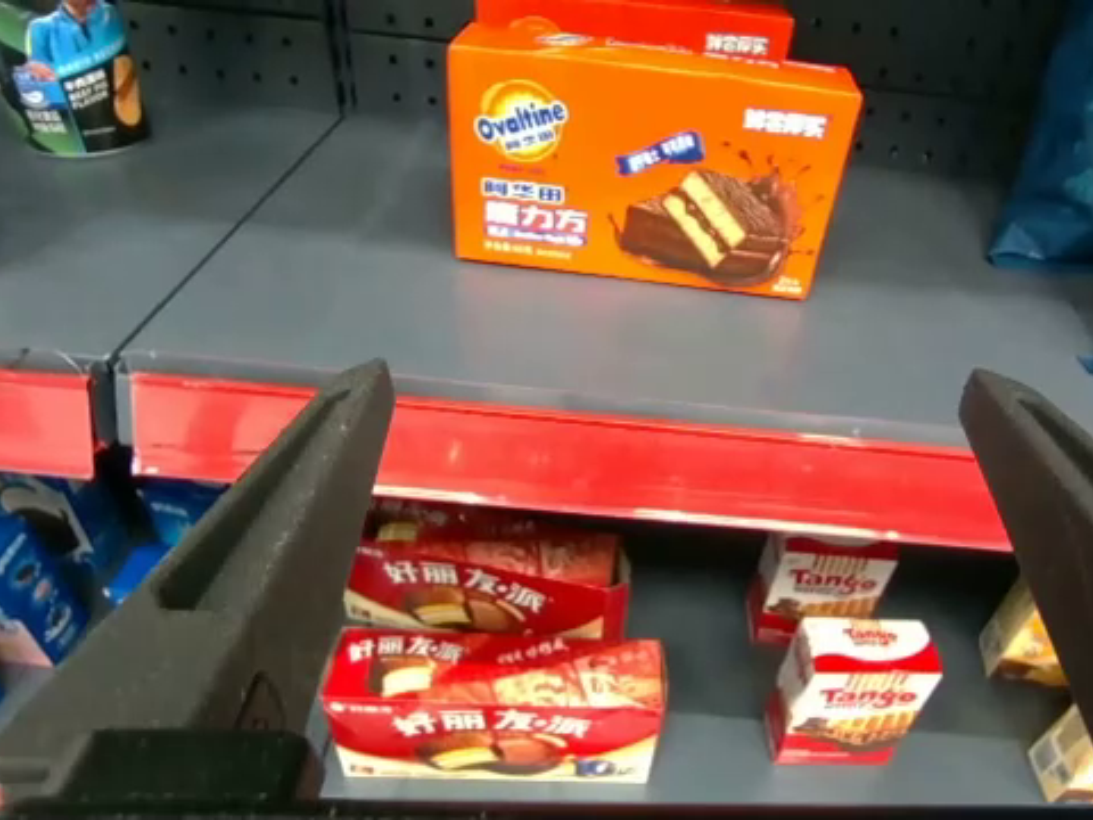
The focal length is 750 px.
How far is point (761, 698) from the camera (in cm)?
60.8
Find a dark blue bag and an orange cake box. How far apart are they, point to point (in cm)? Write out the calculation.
Dark blue bag: pixel (1080, 201), depth ~ 41.2 cm
Orange cake box: pixel (650, 156), depth ~ 33.6 cm
Gap in the image plane ~ 24.2 cm
Depth gap = 41.2 - 33.6 = 7.6 cm
Straight-line distance = sqrt(gap in the image plane**2 + depth gap**2) = sqrt(24.2**2 + 7.6**2) = 25.4 cm
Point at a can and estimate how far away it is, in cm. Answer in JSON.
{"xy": [48, 42], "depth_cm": 38.5}
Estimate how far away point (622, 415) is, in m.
0.300
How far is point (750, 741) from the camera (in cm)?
58.1
